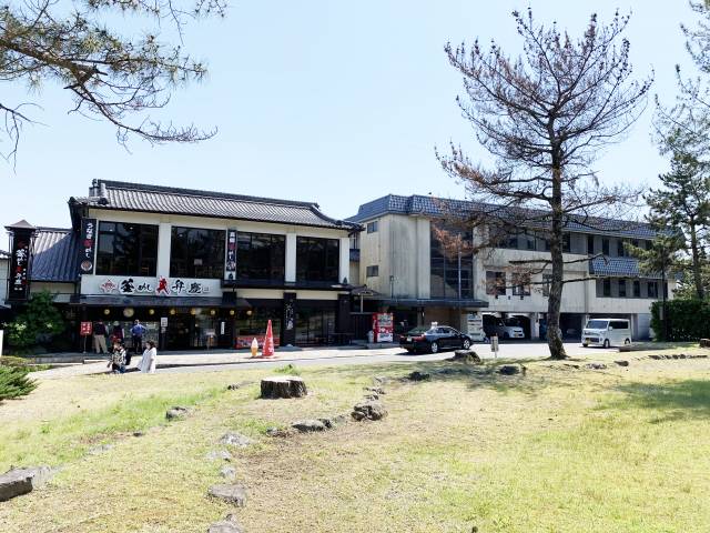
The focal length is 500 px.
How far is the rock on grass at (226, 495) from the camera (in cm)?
493.0
